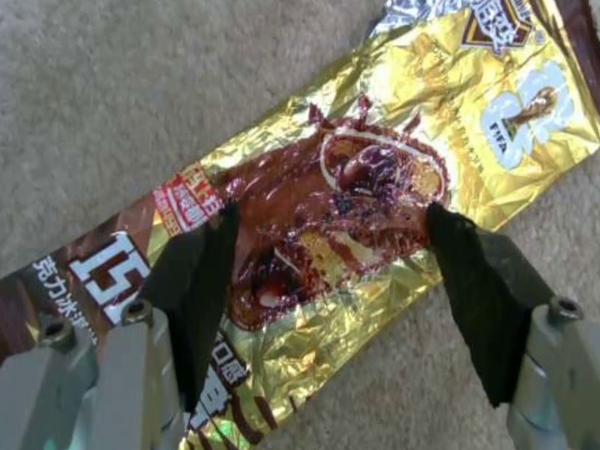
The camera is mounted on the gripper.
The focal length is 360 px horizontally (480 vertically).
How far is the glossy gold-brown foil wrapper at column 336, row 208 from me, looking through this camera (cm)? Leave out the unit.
11.9
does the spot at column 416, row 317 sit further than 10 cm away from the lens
Yes.
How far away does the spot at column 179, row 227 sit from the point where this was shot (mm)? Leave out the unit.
115
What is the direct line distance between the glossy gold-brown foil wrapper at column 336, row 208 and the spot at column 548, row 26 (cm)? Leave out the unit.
9.6
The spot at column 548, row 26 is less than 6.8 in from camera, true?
Yes.
